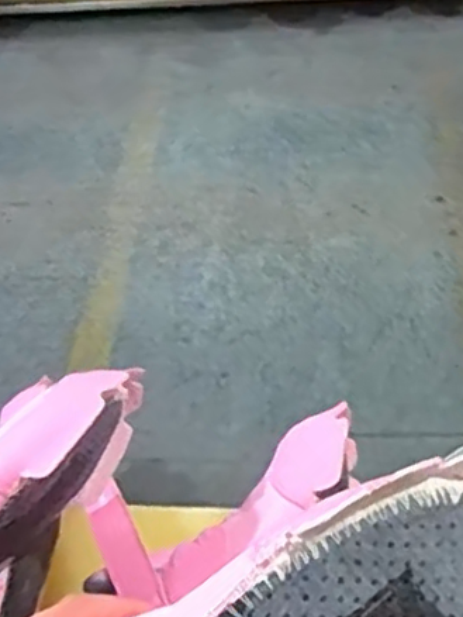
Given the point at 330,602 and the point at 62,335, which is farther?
the point at 62,335

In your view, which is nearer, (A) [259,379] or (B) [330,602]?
(B) [330,602]

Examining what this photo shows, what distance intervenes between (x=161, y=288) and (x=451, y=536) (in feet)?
1.789

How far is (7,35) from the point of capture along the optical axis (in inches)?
44.99

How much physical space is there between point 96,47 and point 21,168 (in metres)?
0.261

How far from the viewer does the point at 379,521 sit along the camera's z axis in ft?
0.870

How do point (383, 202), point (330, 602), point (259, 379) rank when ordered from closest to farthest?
1. point (330, 602)
2. point (259, 379)
3. point (383, 202)

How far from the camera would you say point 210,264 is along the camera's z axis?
81.0cm

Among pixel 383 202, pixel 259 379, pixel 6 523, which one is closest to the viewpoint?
pixel 6 523

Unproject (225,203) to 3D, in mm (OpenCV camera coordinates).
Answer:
(-6, -114, 880)

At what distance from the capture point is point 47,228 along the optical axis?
871mm

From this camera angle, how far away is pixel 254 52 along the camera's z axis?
1.055 metres

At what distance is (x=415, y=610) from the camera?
26.4cm

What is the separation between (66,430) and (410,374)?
14.08 inches

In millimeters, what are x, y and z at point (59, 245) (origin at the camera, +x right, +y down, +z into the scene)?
(-180, -66, 853)

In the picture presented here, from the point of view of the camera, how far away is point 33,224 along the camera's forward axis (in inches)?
34.72

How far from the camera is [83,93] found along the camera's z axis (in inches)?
40.94

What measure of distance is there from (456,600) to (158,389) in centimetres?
46.5

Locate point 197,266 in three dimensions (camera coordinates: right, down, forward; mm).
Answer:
(-33, -41, 809)

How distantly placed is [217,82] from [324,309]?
1.335 feet

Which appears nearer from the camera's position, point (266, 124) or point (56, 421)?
point (56, 421)

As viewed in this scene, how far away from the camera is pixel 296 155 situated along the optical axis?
907mm
